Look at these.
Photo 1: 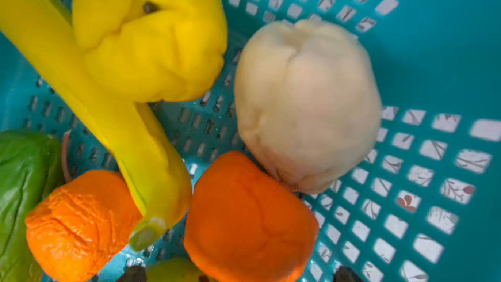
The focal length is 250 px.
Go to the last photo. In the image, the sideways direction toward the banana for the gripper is left.
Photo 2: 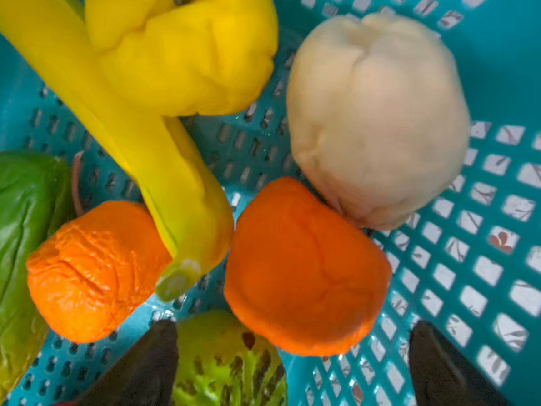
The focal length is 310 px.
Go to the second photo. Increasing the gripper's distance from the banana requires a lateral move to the right.
